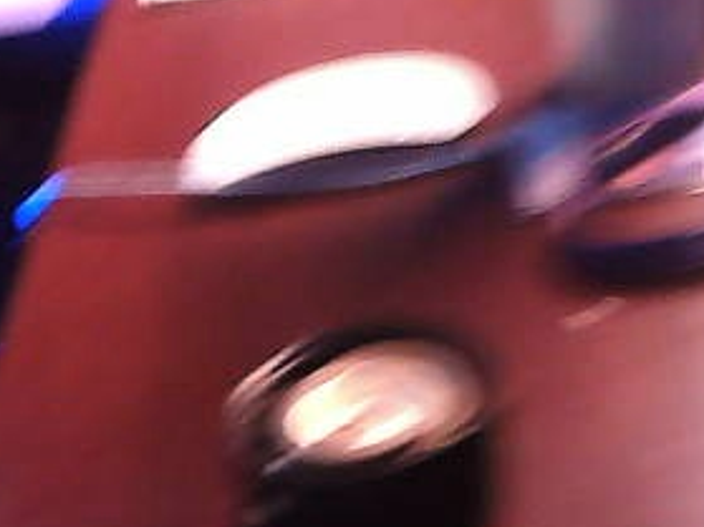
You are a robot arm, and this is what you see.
Along the camera's viewing axis, point (513, 518) is 0.28 m out.
The camera depth at point (543, 119) is 0.44 m.
Going straight from point (177, 440) to point (374, 147) covers 0.15 m.
Point (29, 450) is at a depth of 0.35 m.
Along the camera's viewing axis, point (170, 487) is 0.32 m out.
Of point (374, 147) and point (177, 440), the camera is closer to point (177, 440).
Point (23, 520) lies at roughly 0.32 m from the camera.
